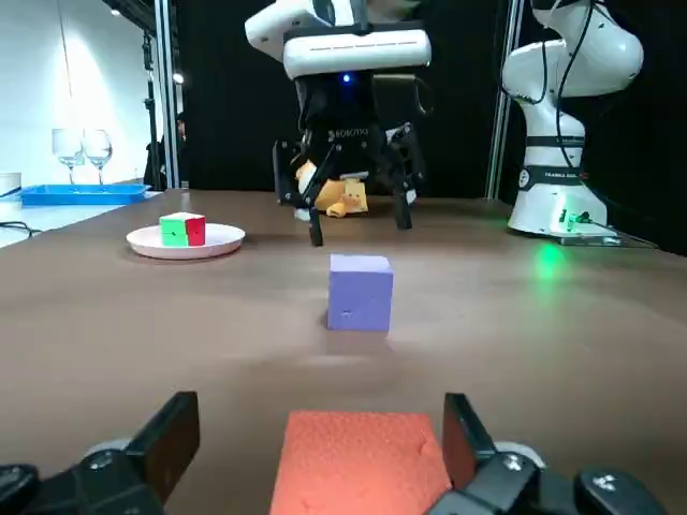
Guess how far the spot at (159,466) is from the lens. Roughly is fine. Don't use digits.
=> One hundred twelve millimetres
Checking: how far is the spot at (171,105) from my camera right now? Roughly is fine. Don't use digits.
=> One thousand three hundred ninety-five millimetres
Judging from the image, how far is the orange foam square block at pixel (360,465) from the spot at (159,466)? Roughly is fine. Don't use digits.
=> Seventy millimetres
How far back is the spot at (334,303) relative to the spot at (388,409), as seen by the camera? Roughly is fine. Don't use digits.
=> One hundred twelve millimetres
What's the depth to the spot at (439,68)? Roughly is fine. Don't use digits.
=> One thousand four hundred twenty millimetres
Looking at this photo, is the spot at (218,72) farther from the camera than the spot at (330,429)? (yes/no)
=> Yes
